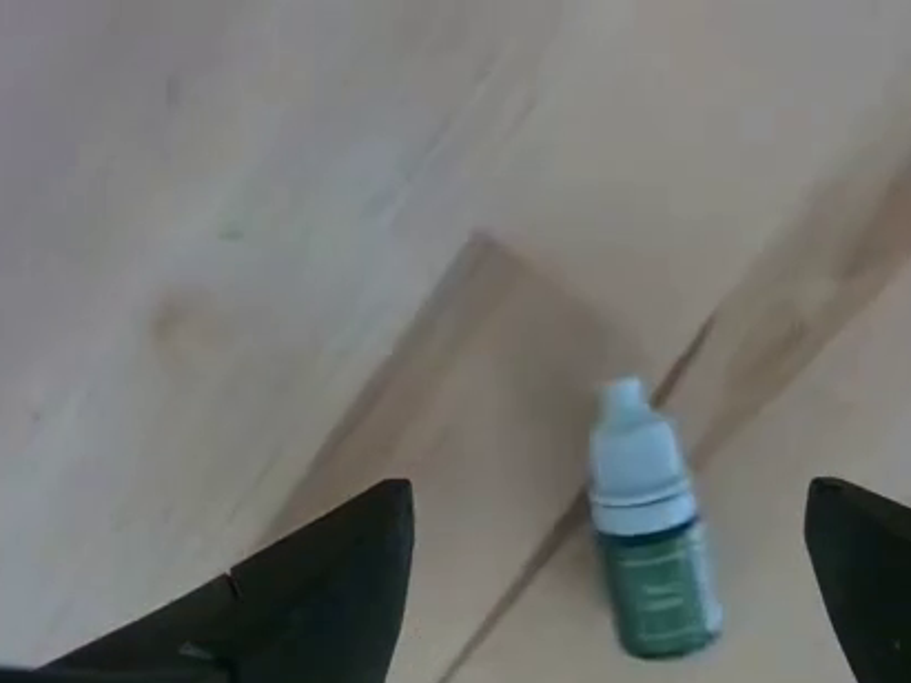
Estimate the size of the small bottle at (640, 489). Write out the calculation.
True size ≈ 4.9 cm
Endpoints: (617, 382), (678, 655)
Size in the image = √((678 - 617)² + (655 - 382)²) = 280 px
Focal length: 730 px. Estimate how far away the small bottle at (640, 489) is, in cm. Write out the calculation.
Depth = focal length × true size / size in the image = 730 × 4.9 / 280 = 12.8 cm
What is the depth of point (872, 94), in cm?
13.1
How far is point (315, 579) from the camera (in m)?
0.073
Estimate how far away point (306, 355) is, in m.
0.130
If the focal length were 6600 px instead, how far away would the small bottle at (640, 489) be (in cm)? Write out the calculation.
Depth = focal length × true size / size in the image = 6600 × 4.9 / 280 = 115.5 cm
